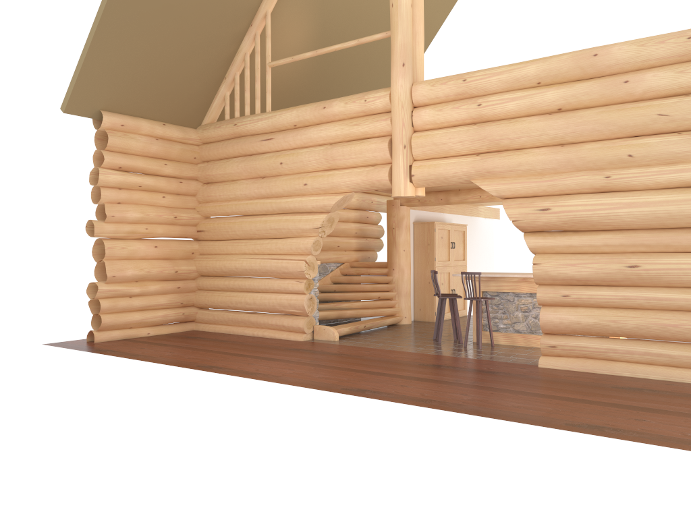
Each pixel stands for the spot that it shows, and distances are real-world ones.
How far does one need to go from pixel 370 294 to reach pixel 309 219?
307 cm

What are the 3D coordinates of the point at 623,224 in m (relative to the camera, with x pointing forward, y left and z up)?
(8.01, -3.72, 0.47)

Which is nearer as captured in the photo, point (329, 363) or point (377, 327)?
point (329, 363)

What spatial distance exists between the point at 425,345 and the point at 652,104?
524cm

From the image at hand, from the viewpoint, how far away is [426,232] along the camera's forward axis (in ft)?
47.4

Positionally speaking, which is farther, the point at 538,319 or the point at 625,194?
the point at 538,319

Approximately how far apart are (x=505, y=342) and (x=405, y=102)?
4.57 metres

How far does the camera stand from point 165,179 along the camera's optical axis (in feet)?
40.5

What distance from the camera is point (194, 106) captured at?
41.5 ft

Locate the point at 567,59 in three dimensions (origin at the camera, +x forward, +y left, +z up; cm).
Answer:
(843, -313, 281)

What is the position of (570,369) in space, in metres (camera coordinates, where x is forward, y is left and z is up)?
(8.33, -3.13, -1.54)

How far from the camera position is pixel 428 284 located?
47.3ft

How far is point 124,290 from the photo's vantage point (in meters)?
11.7

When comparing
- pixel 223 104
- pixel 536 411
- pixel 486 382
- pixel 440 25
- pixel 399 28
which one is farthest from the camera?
pixel 440 25

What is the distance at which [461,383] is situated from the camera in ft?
24.7

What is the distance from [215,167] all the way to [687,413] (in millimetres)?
9755

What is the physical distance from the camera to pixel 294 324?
11.4m

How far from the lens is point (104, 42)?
10.5m

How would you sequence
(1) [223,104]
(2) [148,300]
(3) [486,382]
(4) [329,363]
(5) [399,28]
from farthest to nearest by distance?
1. (1) [223,104]
2. (2) [148,300]
3. (5) [399,28]
4. (4) [329,363]
5. (3) [486,382]

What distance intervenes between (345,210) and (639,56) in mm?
7755

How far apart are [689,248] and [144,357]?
8043 millimetres

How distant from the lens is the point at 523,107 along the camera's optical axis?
29.1 feet

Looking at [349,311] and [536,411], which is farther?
[349,311]
